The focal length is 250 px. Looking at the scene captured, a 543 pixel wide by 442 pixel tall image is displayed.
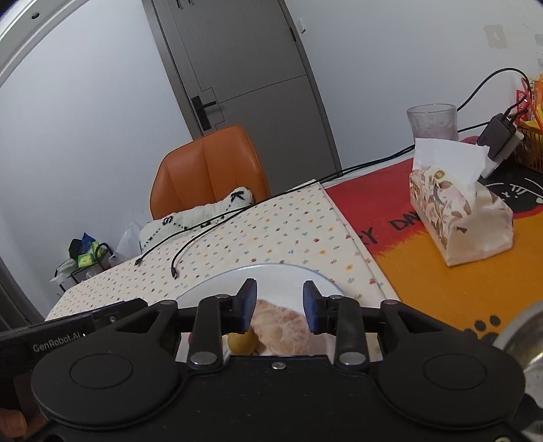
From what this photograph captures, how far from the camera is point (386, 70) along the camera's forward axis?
75.7 centimetres

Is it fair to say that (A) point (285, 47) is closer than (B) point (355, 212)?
No

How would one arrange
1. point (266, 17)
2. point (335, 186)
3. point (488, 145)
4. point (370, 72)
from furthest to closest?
point (266, 17) > point (370, 72) > point (335, 186) > point (488, 145)

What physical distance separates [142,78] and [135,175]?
2.231 ft

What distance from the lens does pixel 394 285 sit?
0.222 m

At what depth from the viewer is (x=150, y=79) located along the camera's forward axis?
4.248 feet

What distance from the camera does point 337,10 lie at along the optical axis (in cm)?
78.8

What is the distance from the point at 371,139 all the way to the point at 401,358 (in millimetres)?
1257

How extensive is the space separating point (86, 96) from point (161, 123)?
67.0 cm

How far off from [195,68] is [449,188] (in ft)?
5.318

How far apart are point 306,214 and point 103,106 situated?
1728mm

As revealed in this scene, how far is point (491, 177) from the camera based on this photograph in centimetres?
29.5

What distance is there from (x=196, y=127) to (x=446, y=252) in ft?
5.219

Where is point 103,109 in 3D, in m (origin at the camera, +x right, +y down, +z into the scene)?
(-1.208, -0.795, 1.295)

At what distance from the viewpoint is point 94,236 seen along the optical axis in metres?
1.640

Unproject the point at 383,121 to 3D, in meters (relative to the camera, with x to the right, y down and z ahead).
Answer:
(0.446, -0.445, 0.957)

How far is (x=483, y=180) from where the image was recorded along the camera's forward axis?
11.84 inches

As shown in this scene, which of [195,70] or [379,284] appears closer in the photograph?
[379,284]

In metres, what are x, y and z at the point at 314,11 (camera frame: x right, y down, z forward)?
(0.183, -1.125, 0.976)

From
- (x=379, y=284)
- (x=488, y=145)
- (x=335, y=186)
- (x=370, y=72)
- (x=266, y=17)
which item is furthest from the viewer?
(x=266, y=17)

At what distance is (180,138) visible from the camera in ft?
4.935

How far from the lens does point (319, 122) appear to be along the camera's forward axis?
63.19 inches

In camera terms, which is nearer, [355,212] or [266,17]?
[355,212]
